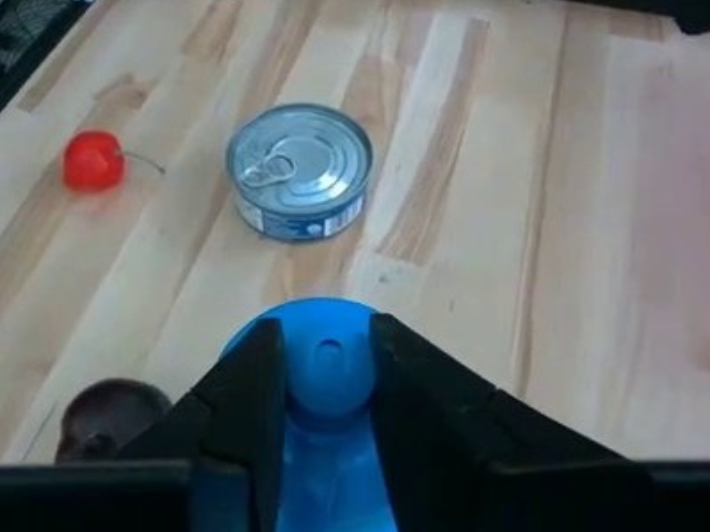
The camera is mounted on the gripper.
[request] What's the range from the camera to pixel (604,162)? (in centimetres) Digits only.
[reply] 39.1
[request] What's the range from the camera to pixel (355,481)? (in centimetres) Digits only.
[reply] 10.6
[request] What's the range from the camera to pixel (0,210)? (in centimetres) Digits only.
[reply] 33.9
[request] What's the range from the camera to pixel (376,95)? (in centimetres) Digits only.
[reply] 41.2
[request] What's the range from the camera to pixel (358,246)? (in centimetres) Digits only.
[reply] 34.5
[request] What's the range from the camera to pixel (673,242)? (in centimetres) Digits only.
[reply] 36.1
